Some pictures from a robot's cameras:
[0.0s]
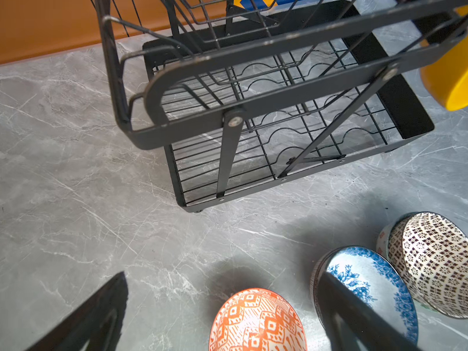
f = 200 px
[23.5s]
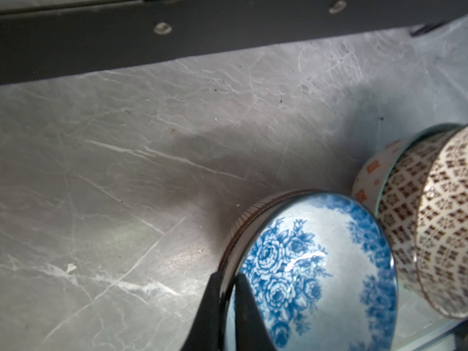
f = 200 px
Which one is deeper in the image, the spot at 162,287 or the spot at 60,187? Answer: the spot at 162,287
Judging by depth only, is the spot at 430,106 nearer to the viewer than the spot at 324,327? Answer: no
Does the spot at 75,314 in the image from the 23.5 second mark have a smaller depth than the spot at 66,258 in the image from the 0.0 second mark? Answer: yes
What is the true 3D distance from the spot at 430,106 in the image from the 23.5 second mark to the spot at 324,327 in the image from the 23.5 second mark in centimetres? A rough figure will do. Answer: 23 centimetres
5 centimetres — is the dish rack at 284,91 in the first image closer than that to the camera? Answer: no
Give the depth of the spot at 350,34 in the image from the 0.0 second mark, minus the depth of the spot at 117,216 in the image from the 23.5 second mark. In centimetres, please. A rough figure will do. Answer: -7 centimetres
